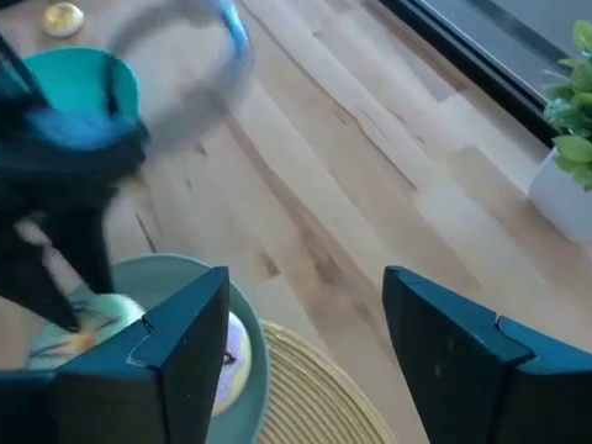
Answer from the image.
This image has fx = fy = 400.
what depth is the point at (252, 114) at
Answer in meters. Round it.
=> The z-distance from the camera to the point at (252, 114) is 0.41 m.
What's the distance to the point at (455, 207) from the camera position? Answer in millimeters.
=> Measured from the camera, the point at (455, 207) is 356 mm away.
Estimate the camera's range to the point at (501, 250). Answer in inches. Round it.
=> The point at (501, 250) is at a depth of 13 in.
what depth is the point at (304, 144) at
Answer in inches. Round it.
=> The point at (304, 144) has a depth from the camera of 16 in.
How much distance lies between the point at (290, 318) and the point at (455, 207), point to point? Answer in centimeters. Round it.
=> Going straight from the point at (290, 318) to the point at (455, 207) covers 17 cm.
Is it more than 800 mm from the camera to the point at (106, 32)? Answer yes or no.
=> no
